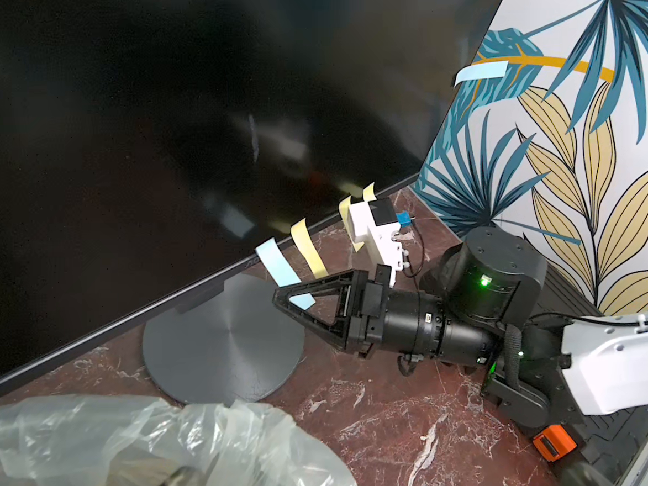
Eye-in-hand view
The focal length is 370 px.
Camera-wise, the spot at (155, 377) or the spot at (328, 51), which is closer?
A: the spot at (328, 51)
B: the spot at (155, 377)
A
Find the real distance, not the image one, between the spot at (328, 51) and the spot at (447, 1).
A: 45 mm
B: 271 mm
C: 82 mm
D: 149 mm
D
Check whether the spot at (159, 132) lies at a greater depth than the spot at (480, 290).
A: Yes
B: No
B
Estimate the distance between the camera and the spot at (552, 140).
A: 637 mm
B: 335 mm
A
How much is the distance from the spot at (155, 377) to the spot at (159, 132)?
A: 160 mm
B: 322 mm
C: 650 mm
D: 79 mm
B
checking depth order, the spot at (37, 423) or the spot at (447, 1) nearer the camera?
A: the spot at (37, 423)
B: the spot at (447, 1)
A
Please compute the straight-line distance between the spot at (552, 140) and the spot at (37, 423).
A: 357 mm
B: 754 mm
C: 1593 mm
B
